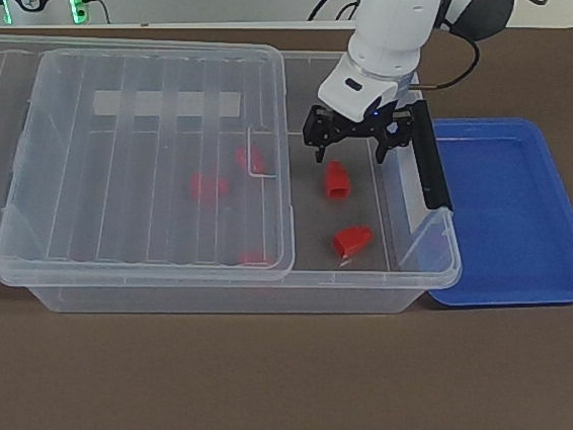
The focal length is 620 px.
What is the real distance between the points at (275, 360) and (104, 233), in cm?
30.5
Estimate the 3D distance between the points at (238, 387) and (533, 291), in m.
0.460
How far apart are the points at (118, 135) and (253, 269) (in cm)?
27.5
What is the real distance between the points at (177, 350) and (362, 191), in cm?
39.5
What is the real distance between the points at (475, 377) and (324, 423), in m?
0.223
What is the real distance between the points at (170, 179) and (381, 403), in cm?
41.4
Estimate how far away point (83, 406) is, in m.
0.829
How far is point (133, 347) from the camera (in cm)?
87.5
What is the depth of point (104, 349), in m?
0.873
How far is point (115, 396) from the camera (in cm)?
83.8
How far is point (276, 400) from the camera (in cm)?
84.0
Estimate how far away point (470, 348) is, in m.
0.881
